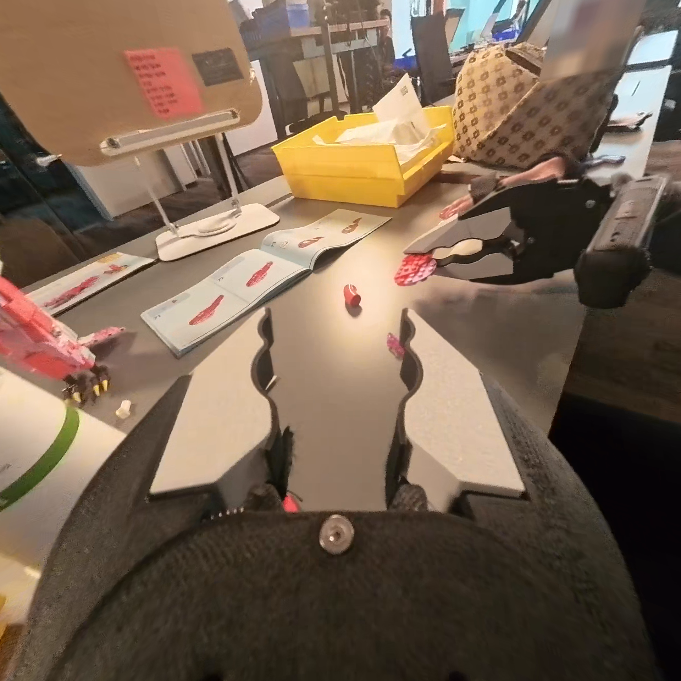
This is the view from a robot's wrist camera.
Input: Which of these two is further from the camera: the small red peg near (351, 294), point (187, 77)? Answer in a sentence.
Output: For the small red peg near (351, 294) versus point (187, 77), the deeper object is point (187, 77).
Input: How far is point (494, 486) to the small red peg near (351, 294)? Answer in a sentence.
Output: The segment joining point (494, 486) and the small red peg near (351, 294) has a length of 10.5 inches.
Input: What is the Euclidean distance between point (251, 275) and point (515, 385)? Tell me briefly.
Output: Going straight from point (251, 275) to point (515, 385) covers 13.1 inches.
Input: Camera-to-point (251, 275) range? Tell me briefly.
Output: The camera sees point (251, 275) at a depth of 15.4 inches.
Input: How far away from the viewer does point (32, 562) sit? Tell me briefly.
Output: The camera's distance to point (32, 562) comes out to 6.2 inches.
